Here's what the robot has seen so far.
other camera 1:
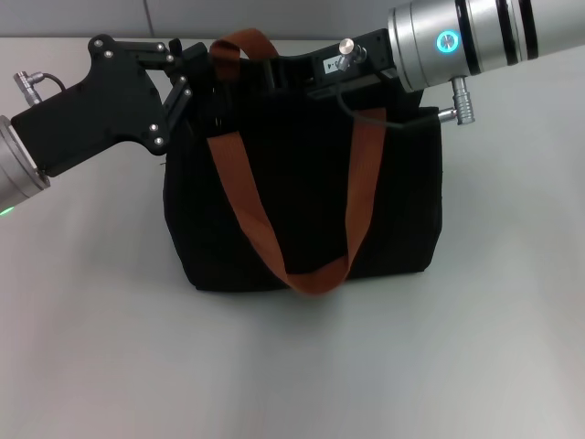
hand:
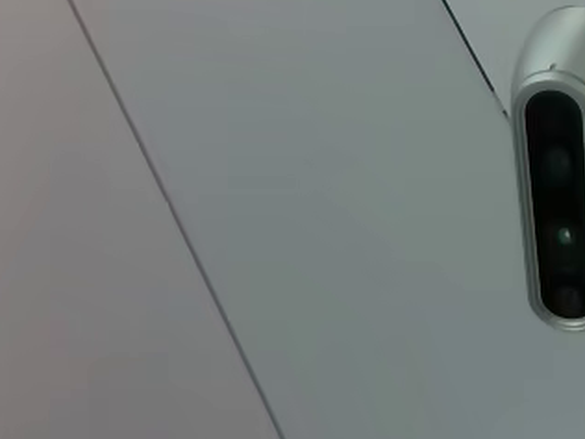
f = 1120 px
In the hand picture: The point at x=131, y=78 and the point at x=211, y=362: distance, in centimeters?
16.3

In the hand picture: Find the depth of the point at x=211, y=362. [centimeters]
58.0

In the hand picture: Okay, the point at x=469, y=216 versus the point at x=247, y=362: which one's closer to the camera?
point at x=247, y=362

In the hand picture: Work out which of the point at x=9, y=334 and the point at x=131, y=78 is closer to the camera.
point at x=9, y=334

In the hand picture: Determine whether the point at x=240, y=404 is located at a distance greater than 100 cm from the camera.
No.

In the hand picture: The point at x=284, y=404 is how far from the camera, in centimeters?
60.0

